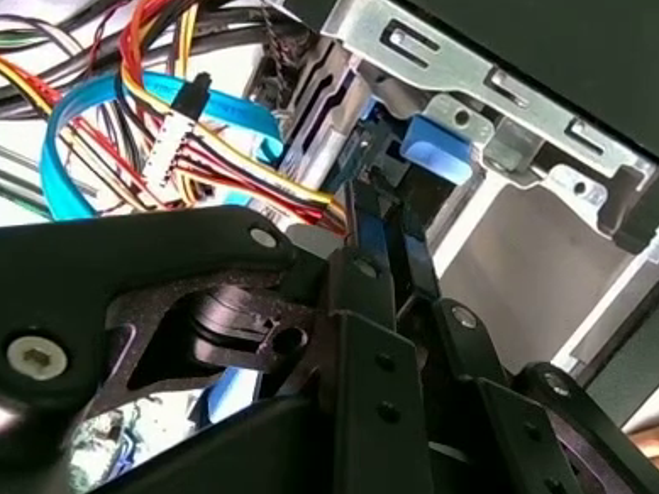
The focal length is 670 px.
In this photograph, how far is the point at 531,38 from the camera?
0.435ft

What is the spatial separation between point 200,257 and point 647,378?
12.9cm

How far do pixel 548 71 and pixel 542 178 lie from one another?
0.03 metres

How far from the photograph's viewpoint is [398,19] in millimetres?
133

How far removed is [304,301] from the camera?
113 millimetres

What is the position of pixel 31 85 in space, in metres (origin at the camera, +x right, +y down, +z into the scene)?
(-0.099, -0.054, 0.224)

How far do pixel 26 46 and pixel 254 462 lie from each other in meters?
0.25

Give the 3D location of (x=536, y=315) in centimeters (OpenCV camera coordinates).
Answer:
(7.0, 2.3, 22.5)

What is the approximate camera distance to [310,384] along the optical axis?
0.10 m

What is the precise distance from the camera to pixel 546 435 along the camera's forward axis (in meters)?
0.09

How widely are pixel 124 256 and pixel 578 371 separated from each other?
0.13m

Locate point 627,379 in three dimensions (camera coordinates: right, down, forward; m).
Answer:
(0.077, 0.035, 0.171)

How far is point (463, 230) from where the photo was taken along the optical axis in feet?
0.56

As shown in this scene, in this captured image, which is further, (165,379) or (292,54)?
(292,54)

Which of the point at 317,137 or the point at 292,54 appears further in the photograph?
the point at 292,54

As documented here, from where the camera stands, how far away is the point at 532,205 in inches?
10.15

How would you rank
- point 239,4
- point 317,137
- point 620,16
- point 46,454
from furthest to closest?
point 239,4, point 317,137, point 620,16, point 46,454

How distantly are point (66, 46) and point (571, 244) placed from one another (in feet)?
0.65

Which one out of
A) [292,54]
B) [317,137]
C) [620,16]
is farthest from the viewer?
[292,54]

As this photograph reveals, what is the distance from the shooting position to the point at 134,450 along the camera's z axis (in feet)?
1.17

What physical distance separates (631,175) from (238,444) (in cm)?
11.9

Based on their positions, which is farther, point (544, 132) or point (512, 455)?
point (544, 132)

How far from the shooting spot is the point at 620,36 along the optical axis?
0.440 feet
